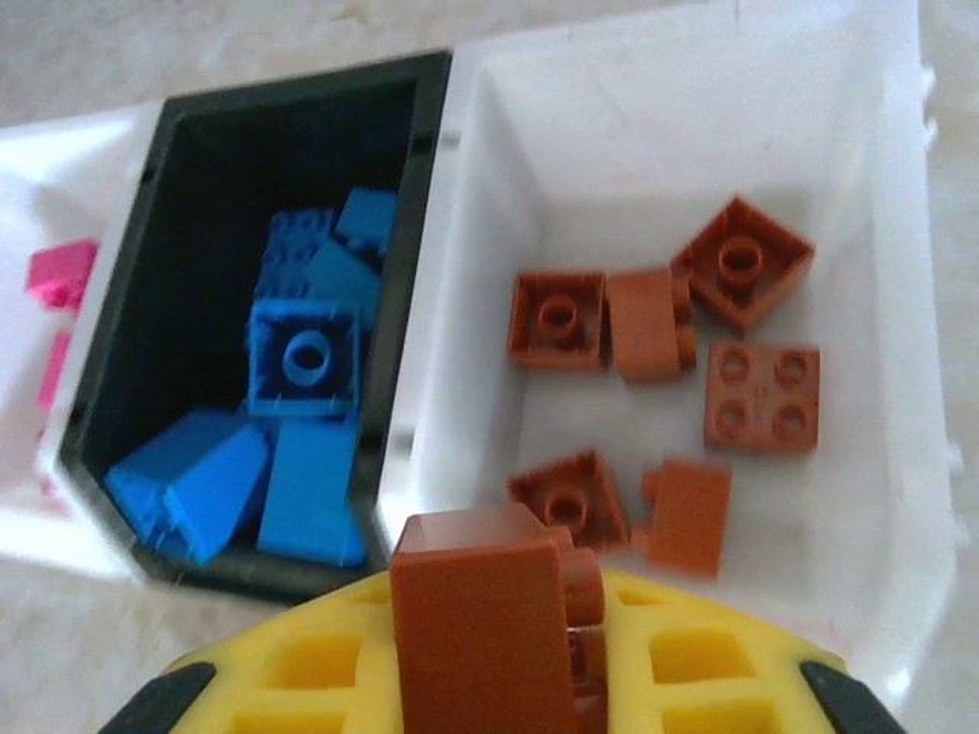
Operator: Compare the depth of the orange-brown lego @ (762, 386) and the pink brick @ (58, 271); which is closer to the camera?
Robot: The orange-brown lego
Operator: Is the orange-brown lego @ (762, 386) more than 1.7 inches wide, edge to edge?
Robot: No
